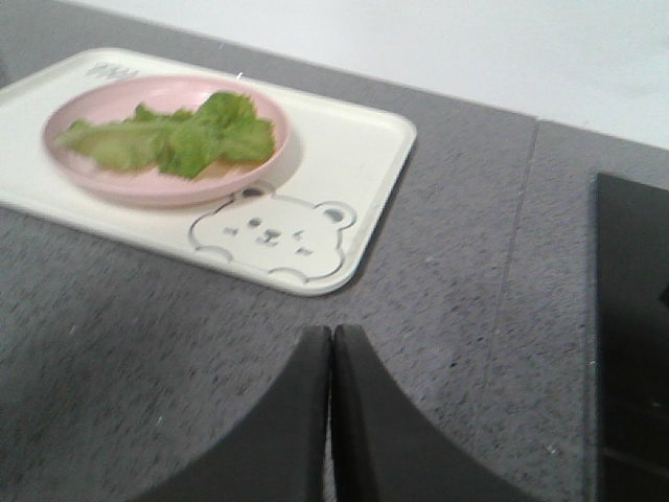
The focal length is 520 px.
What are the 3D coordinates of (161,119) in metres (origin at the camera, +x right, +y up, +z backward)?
(-0.148, 0.097, -0.445)

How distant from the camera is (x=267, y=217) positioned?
399mm

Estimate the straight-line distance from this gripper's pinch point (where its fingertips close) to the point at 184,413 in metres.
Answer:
0.178

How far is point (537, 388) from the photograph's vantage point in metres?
0.304

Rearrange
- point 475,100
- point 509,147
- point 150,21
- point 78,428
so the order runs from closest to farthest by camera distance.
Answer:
1. point 78,428
2. point 509,147
3. point 475,100
4. point 150,21

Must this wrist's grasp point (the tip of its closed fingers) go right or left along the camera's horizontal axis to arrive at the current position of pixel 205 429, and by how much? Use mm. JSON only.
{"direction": "left", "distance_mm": 65}

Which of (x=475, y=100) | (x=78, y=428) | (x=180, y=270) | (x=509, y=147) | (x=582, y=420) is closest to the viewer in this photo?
(x=78, y=428)

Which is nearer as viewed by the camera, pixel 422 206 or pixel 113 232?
pixel 113 232

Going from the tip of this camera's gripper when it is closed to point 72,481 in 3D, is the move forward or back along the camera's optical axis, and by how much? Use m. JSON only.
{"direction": "forward", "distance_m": 0.116}

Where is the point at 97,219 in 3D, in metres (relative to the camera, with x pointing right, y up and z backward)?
(-0.171, 0.010, -0.377)

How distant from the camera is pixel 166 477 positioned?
0.794ft

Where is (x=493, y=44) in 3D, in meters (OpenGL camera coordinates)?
(0.174, 0.207, -0.574)

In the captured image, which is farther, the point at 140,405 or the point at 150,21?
the point at 150,21

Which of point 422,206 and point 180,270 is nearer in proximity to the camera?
point 180,270

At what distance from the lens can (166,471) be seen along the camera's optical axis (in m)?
0.244

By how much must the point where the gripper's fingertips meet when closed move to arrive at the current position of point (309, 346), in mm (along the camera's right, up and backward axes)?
(-5, 7, 17)

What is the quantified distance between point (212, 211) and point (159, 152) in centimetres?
7.4

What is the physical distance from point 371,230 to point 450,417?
0.152 meters

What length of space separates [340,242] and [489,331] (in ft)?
0.400

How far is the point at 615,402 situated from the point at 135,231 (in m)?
0.324

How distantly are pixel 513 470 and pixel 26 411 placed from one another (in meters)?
0.245

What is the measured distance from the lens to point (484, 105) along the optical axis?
0.611 m

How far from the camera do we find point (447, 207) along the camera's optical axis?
43.9cm

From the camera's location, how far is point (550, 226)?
0.434 m

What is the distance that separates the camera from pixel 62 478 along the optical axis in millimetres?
237

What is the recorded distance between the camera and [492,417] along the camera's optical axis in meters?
0.285

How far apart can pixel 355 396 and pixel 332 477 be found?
185 mm
